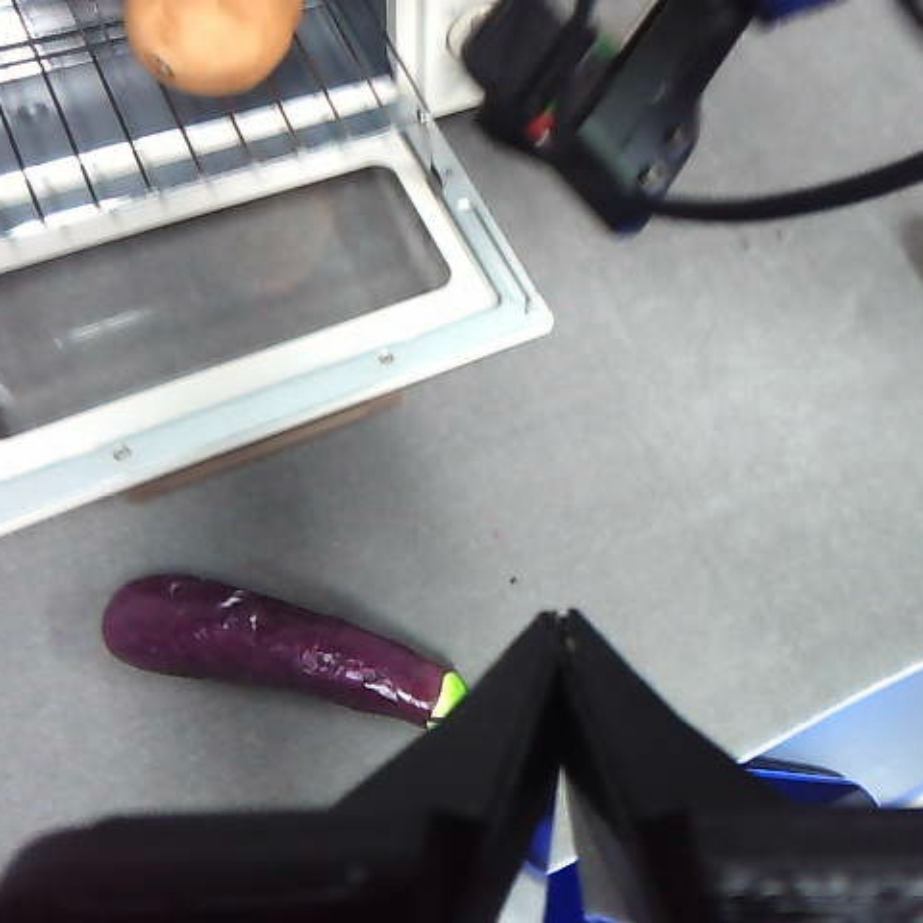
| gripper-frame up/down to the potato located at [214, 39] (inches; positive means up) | 4.4 |
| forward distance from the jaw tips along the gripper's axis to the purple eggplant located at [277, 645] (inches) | 8.6 |
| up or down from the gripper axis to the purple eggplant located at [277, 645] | down |
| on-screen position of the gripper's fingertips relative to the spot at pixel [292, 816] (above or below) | above |
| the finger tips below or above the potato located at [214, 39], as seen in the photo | below |
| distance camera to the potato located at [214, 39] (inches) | 15.3 |
